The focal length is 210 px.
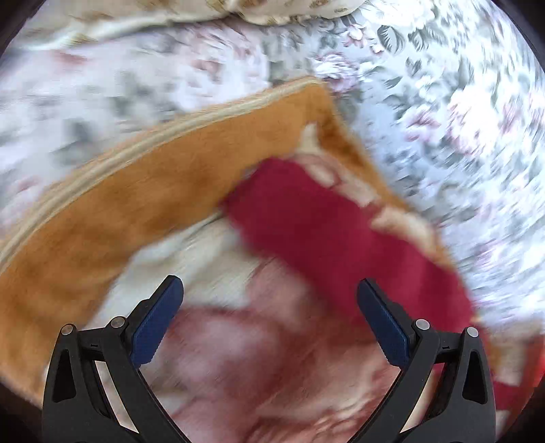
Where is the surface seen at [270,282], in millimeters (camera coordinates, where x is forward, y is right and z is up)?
(153, 0, -44)

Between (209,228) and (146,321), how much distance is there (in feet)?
0.313

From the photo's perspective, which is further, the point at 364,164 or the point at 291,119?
the point at 364,164

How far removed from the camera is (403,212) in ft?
0.833

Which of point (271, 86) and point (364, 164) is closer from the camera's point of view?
point (271, 86)

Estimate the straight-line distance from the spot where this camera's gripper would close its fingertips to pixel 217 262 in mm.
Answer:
42

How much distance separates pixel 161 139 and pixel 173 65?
6.3cm

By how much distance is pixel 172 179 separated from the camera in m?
0.125

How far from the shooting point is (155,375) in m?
0.096

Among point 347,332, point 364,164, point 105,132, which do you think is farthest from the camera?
point 364,164

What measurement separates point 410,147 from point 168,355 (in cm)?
37.6

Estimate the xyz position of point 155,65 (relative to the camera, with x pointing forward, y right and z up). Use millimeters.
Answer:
(102, -82, 113)

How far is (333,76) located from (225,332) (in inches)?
13.20

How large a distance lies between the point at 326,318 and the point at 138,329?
0.140 metres

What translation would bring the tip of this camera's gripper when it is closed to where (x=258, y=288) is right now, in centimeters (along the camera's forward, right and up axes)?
(1.8, -0.8, -1.3)

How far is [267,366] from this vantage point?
12.7 cm

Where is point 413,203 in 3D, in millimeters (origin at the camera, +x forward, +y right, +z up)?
(296, 242, 33)

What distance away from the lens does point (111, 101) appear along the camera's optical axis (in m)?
0.087

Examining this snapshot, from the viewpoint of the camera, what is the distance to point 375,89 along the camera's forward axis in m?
0.233

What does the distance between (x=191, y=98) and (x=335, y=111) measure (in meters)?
0.222

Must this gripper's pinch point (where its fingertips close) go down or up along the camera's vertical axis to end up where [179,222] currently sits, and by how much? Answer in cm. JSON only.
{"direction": "up", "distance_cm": 3.5}

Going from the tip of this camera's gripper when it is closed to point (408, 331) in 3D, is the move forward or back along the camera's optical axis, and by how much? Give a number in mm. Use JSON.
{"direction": "back", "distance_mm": 70}

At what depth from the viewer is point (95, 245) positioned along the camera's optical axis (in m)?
0.093

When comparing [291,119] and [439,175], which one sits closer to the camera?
[291,119]

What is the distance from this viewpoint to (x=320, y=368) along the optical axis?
0.136 m

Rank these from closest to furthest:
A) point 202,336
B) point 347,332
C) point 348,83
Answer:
point 202,336 < point 347,332 < point 348,83

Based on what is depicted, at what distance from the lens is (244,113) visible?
0.551ft
